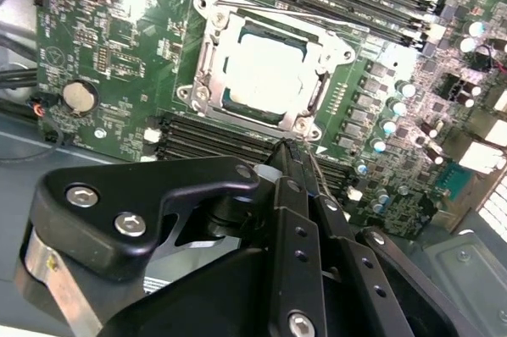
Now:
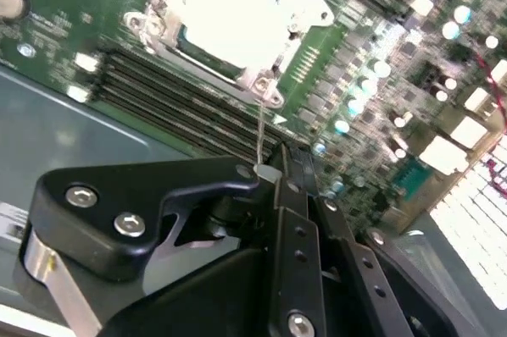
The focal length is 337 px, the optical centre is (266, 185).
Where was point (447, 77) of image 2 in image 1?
[471, 85]
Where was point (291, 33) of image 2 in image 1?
[319, 75]
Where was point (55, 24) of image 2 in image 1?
[119, 108]
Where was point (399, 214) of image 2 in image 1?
[447, 215]
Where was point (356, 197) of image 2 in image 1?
[402, 204]
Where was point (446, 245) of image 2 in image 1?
[498, 240]
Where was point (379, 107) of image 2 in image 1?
[410, 121]
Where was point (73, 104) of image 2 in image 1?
hidden
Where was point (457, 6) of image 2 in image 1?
[469, 21]
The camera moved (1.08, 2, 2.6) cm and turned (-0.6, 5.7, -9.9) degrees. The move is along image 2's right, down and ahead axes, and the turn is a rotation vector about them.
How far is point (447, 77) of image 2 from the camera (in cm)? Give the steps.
Same point in image 1: (471, 85)
Lens distortion: small
With the camera's turn undone = (471, 85) rotated by (0.6, -5.7, 9.9) degrees = (441, 119)
Disparity in y = 119 - 77 = 42 px
Pixels from centre = 119 - 185 = -66 px
Depth = (focal length * move down - pixels from centre * move ahead) / disparity = (337 * 2 - (-66) * 2.6) / 42 = (674 - (-171.6)) / 42 = 845.6 / 42 = 20.1 cm
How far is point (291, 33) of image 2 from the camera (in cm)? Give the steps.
Same point in image 1: (319, 75)
Lens distortion: small
With the camera's turn undone = (319, 75) rotated by (0.6, -5.7, 9.9) degrees = (304, 80)
Disparity in y = 80 - 33 = 47 px
Pixels from centre = 80 - 185 = -105 px
Depth = (focal length * move down - pixels from centre * move ahead) / disparity = (337 * 2 - (-105) * 2.6) / 47 = (674 - (-273)) / 47 = 947 / 47 = 20.1 cm
